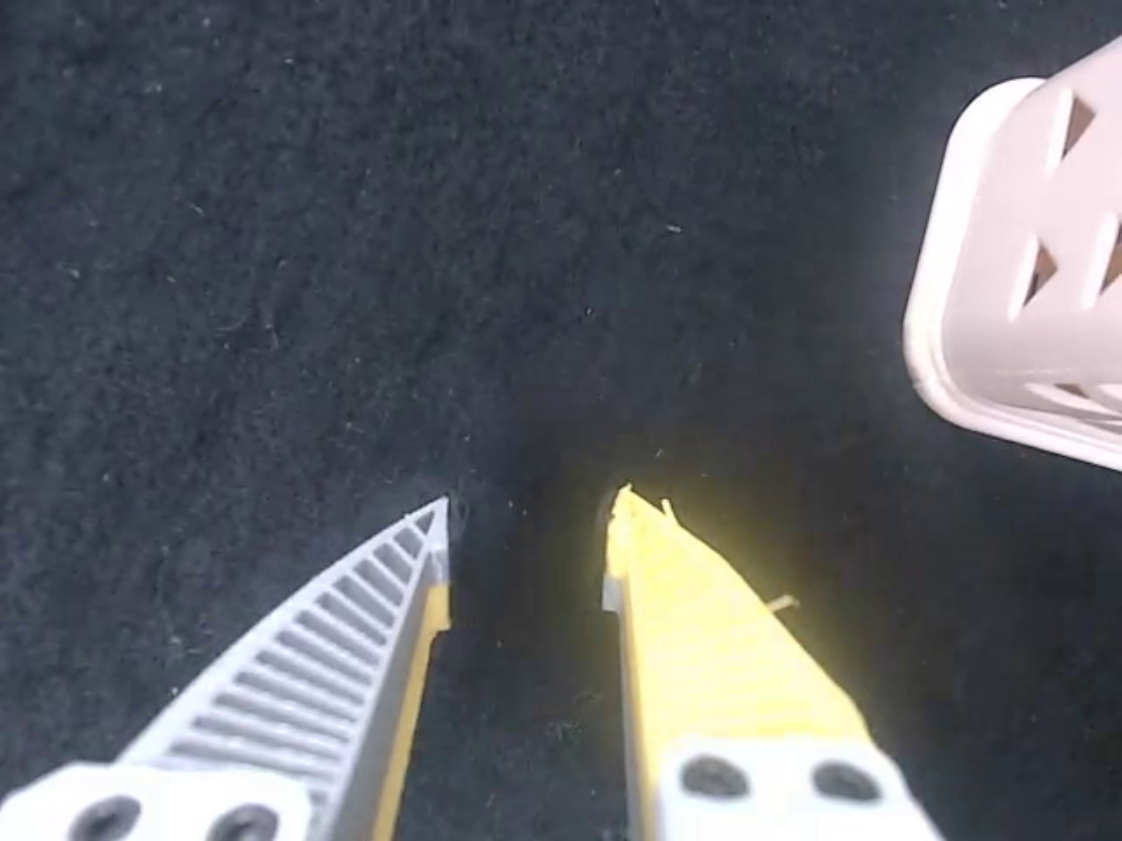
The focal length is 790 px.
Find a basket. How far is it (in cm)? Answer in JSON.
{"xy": [1017, 263], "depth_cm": 13.8}
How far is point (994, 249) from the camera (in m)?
0.145
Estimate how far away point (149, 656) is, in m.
0.141
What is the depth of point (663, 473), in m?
0.155
